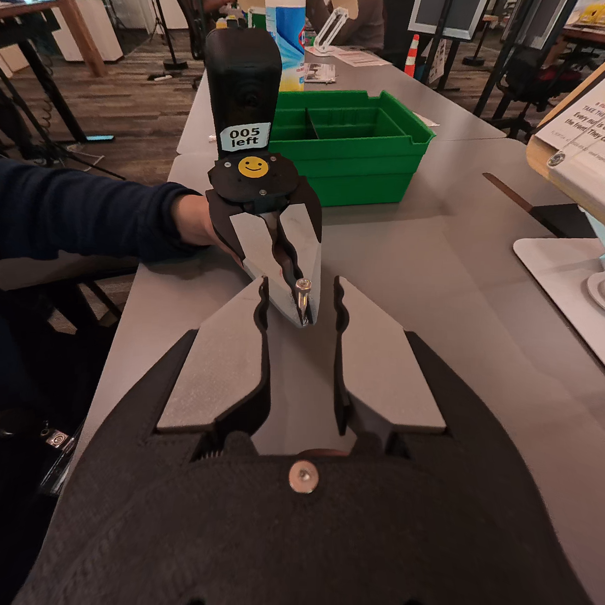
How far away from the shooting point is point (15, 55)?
369.5 cm

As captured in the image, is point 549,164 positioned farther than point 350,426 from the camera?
Yes

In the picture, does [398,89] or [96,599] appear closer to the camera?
[96,599]

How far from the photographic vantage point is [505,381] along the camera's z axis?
23.6 cm

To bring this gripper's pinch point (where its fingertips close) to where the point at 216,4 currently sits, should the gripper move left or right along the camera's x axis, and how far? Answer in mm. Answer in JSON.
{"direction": "left", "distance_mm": 655}

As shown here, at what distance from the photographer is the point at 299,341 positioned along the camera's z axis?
25.8cm

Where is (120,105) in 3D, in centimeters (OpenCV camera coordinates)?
(-213.9, -231.2, 297.8)

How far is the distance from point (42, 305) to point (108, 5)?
6436mm

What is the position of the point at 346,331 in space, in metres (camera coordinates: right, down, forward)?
(0.017, 0.011, 0.096)

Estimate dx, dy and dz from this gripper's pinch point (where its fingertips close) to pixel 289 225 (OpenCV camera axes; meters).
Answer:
(-0.010, -0.048, 0.050)

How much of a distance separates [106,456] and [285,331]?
0.211m

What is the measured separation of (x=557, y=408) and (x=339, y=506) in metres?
0.283

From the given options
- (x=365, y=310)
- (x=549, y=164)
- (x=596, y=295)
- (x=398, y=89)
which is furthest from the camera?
(x=398, y=89)

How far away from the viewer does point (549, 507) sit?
17.9 cm

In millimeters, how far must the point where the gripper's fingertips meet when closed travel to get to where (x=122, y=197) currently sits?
263

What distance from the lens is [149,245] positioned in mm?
294

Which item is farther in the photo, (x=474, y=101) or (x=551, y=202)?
(x=474, y=101)

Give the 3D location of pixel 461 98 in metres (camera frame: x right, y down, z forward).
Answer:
(2.041, -2.615, 3.258)

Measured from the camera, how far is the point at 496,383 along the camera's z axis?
23.4 centimetres

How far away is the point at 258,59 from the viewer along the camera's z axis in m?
0.148

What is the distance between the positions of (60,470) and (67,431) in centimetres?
3.7

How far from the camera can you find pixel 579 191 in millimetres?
229

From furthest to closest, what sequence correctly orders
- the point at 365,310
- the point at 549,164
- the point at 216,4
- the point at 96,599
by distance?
the point at 216,4, the point at 549,164, the point at 365,310, the point at 96,599

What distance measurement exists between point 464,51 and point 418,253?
22.751 ft

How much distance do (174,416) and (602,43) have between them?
10.041 ft

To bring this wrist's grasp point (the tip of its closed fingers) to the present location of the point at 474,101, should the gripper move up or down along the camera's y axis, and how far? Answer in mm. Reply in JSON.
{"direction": "up", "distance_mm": 2509}

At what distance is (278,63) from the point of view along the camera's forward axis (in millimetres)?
153
